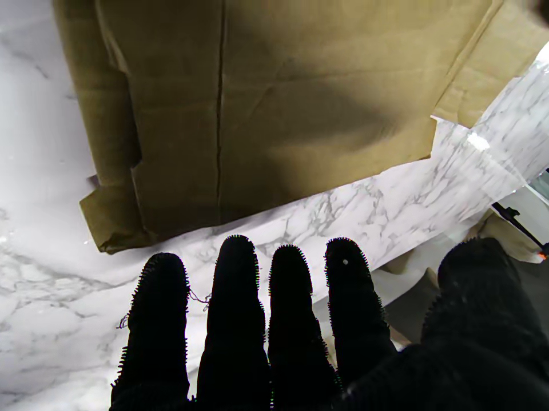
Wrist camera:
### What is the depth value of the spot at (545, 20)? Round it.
Depth: 13 cm.

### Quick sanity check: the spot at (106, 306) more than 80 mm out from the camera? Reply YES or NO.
YES

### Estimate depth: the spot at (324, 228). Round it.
About 24 cm.

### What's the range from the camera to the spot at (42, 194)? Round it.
That's 10 cm.

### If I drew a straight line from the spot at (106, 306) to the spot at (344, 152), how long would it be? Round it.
Somewhere around 15 cm.

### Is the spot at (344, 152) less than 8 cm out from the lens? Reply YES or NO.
NO

